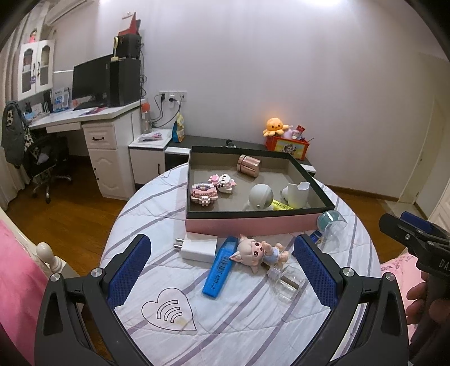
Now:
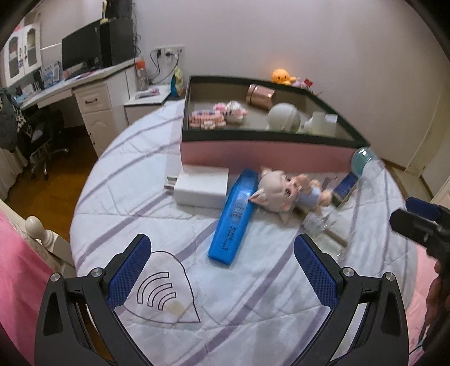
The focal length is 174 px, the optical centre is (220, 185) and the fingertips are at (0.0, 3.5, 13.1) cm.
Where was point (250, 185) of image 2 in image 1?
[231, 248]
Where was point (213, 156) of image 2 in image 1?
[207, 227]
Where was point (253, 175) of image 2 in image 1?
[234, 240]
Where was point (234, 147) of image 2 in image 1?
[222, 222]
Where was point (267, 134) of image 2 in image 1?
[245, 213]
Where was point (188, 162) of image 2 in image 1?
[190, 231]
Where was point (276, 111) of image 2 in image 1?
[255, 192]
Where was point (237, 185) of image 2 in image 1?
[222, 248]
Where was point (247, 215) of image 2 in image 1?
[228, 268]
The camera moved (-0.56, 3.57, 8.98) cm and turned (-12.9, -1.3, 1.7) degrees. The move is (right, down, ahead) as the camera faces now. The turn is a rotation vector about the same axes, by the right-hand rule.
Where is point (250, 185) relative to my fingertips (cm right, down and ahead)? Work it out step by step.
In image 1: (231, 248)
Lens distortion: too large to triangulate
Estimated depth ~ 17.3 cm
Right of the camera = (x - centre x) * depth / focal length = (250 - 220) * 17.3 / 174 = 3.0 cm
Down from the camera = (y - centre y) * depth / focal length = (185 - 185) * 17.3 / 174 = 0.0 cm
From the fingertips = (right, down, depth) - fingertips = (3.0, 0.0, 17.3) - (0.0, 3.5, 13.1) = (3.0, -3.5, 4.2) cm
Would the fingertips close on that exact spot? no
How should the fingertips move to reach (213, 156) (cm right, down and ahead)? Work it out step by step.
In image 1: (207, 227)
Lens distortion: too large to triangulate
Estimated depth ~ 18.0 cm
Right of the camera = (x - centre x) * depth / focal length = (213 - 220) * 18.0 / 174 = -0.7 cm
Down from the camera = (y - centre y) * depth / focal length = (156 - 185) * 18.0 / 174 = -3.0 cm
From the fingertips = (right, down, depth) - fingertips = (-0.7, -3.0, 18.0) - (0.0, 3.5, 13.1) = (-0.7, -6.5, 4.9) cm
Would the fingertips close on that exact spot? no
